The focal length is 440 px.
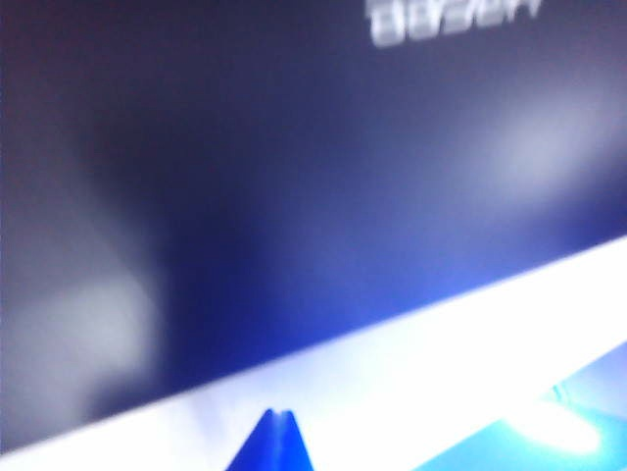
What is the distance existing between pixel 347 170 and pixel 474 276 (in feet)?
0.16

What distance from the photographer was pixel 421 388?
18.9 cm

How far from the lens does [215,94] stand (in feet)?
0.32

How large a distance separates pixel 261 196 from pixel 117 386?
55 millimetres

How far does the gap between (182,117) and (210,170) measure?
0.041 ft

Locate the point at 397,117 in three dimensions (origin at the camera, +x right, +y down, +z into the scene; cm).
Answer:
(1.8, -2.9, 10.9)

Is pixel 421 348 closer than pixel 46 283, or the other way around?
pixel 46 283

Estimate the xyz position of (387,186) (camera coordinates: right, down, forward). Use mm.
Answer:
(17, -13, 113)

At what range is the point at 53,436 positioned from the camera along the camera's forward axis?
0.10 metres

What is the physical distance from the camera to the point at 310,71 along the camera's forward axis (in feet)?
0.33

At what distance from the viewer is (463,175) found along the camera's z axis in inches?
4.68

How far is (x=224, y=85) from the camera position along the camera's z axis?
0.10 metres

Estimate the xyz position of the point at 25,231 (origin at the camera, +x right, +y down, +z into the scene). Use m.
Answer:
(-0.064, -0.001, 0.097)

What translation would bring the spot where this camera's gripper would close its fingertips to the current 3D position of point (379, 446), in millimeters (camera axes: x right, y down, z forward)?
(33, 50, 92)

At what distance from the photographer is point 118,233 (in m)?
0.10

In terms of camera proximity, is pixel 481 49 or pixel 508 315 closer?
pixel 481 49

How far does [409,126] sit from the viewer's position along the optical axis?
0.11 m

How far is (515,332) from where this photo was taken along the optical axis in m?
0.20

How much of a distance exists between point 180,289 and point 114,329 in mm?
17

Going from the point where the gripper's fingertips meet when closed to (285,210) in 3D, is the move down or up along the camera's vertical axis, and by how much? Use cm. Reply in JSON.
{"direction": "up", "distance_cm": 4.4}

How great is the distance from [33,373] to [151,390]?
2.5 centimetres

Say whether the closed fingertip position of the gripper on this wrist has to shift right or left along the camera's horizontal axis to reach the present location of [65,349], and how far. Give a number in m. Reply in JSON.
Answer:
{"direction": "left", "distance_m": 0.048}

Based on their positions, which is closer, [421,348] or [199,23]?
[199,23]

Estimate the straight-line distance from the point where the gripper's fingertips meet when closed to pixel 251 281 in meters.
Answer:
0.03

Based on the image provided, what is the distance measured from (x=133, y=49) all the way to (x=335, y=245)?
0.06 metres
